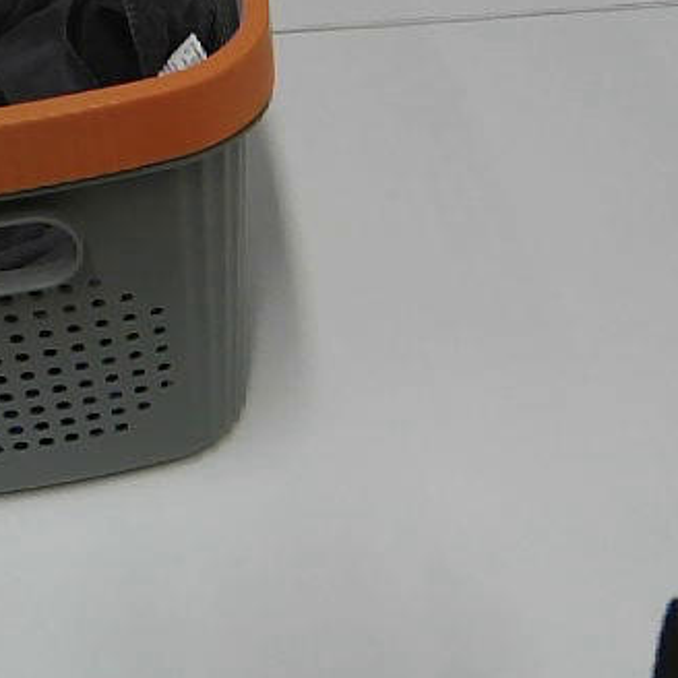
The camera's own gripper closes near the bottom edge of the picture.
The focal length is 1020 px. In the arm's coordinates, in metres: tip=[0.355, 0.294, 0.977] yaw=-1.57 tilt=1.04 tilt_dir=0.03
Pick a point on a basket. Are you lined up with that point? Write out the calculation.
Basket: pixel (94, 360)
Spot straight below the gripper: below the picture
Gap right in the picture: about -0.063 m
Gap up in the picture: about 0.206 m
Picture right, in the arm's axes = (cos(yaw), sin(yaw)) = (cos(-1.57), sin(-1.57)) = (0.001, -1.000)
Picture up, in the arm's axes = (-sin(yaw), cos(yaw)) = (1.000, 0.001)
Move = gap right * picture right + gap up * picture up = -0.063 * (0.001, -1.000) + 0.206 * (1.000, 0.001) = (0.206, 0.063) m
Target = tip + move = (0.355, 0.294) + (0.206, 0.063) = (0.561, 0.357) m
Distance to move = sqrt(0.206^2 + 0.063^2) = 0.215 m
Lined up (within 0.02 m)? 0.215 >= 0.02, so no
